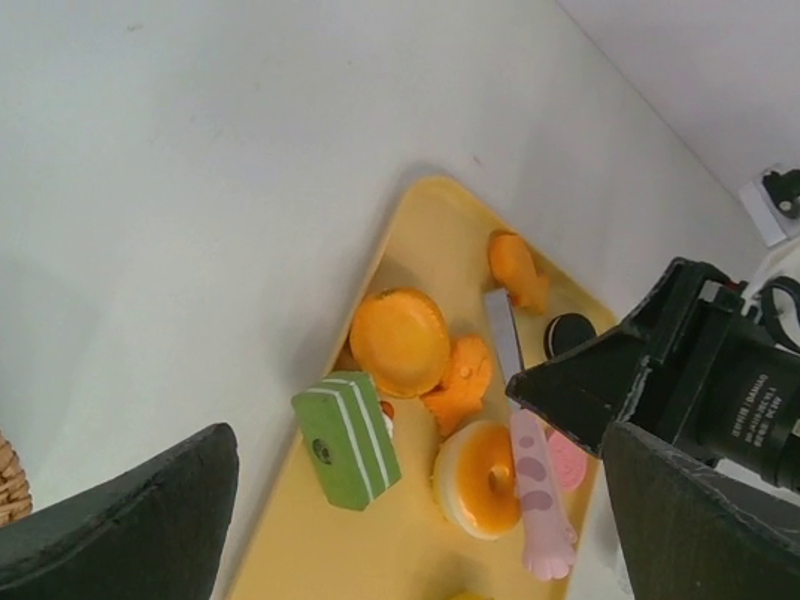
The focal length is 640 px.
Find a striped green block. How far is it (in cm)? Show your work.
Location: (338, 403)
Edges: (328, 378), (368, 503)
Size in the image = sqrt((368 - 328)^2 + (503 - 378)^2) = 131 px
Real size ≈ 6.7 cm
Depth = focal length * real size / size in the image = 640 * 6.7 / 131 = 32.7 cm
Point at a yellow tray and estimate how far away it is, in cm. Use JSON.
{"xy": [347, 573], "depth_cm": 35.0}
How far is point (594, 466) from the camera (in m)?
0.47
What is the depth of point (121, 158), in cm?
30.5
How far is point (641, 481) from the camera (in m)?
0.13
